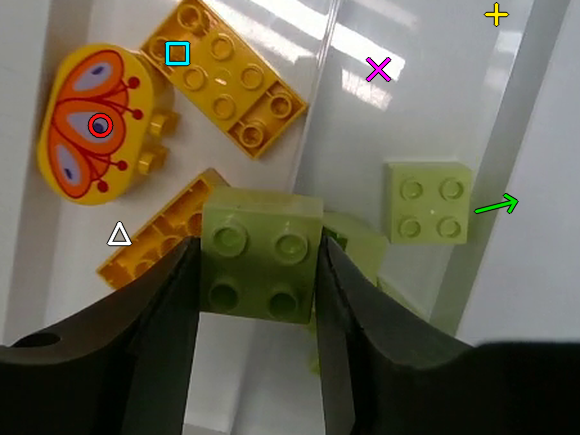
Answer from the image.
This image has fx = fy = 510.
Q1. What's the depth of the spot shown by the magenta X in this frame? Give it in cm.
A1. 21.1 centimetres.

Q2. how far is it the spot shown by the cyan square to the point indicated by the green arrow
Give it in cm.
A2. 15.8 centimetres.

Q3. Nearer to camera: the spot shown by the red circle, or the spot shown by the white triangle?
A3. The spot shown by the red circle.

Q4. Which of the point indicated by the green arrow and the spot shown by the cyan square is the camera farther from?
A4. The point indicated by the green arrow.

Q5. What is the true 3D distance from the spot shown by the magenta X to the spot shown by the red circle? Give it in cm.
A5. 11.5 centimetres.

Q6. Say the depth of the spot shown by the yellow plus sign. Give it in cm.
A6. 20.3 centimetres.

